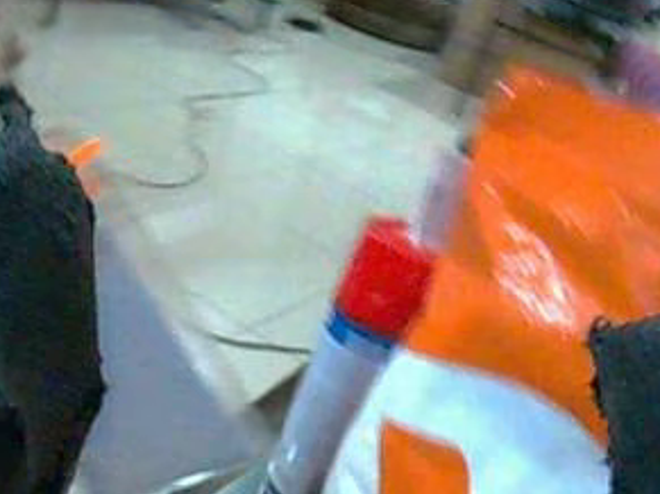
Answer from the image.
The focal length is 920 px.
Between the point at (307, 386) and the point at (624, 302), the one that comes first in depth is the point at (624, 302).
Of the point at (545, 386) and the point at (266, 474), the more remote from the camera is the point at (266, 474).
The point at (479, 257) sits 38.2 cm from the camera.
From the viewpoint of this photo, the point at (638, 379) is 9.4 cm away.
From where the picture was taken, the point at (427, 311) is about 40.0 cm away.
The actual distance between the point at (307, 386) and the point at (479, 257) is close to 22.8 cm.
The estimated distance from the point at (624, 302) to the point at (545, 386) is 4.4 cm.
